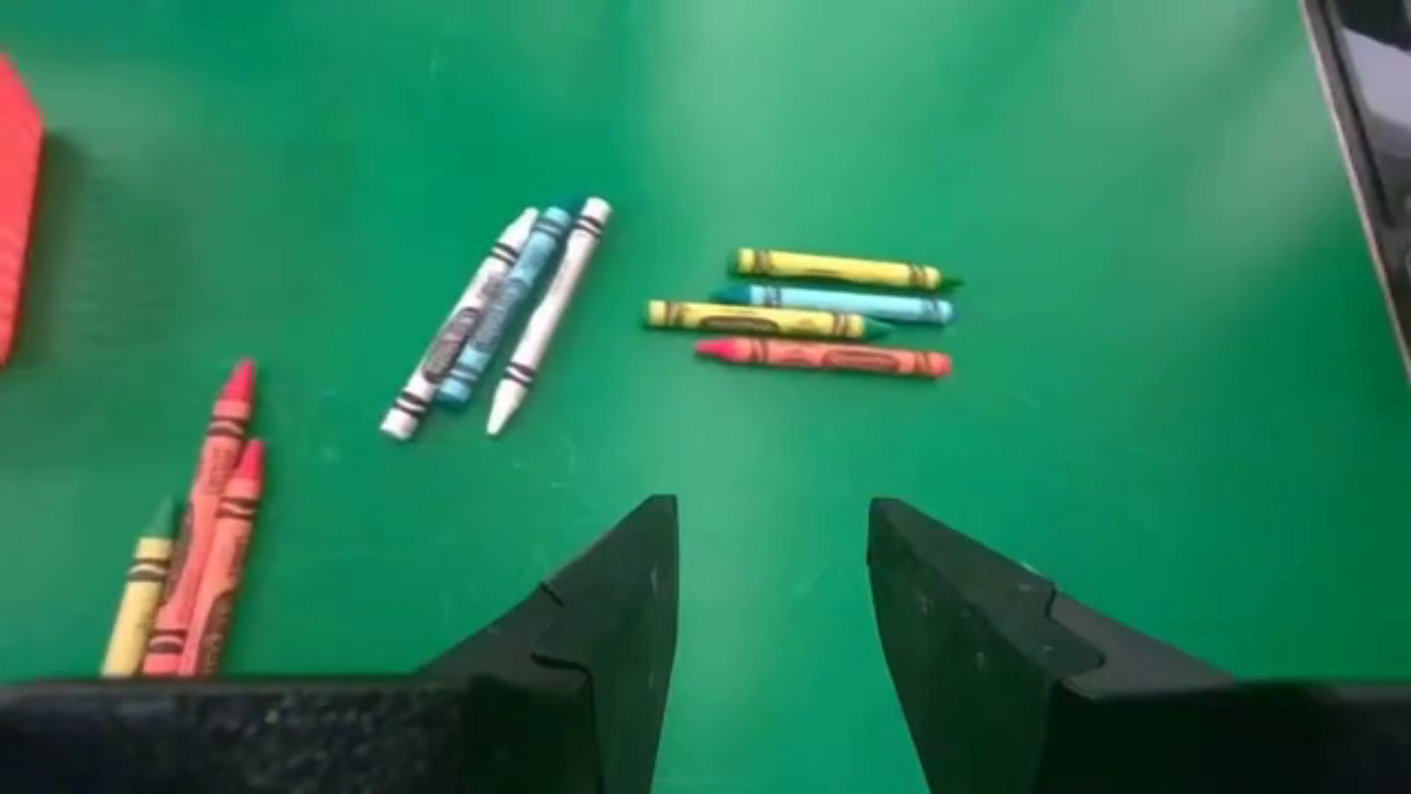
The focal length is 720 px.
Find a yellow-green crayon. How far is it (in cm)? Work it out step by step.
Position in the image: (757, 320)
Edge pixels: (647, 313), (889, 329)
Size in pixels = sqrt((889 - 647)^2 + (329 - 313)^2) = 243 px
Real size ≈ 8.9 cm
Distance from the camera = focal length * real size / size in pixels = 720 * 8.9 / 243 = 26.4 cm
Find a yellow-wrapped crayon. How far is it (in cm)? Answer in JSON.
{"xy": [761, 263], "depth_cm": 26.1}
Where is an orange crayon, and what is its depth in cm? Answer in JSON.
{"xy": [232, 411], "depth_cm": 21.1}
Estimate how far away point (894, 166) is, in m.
0.29
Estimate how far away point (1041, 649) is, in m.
0.06
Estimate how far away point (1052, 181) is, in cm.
30.6
